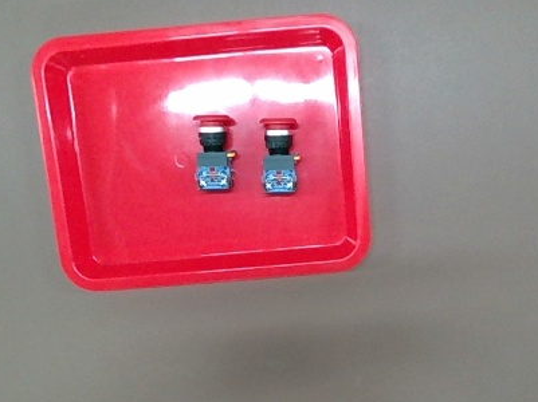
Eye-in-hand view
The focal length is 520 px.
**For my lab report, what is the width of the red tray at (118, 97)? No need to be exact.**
approximately 0.33 m

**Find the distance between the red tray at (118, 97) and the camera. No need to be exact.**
approximately 0.55 m

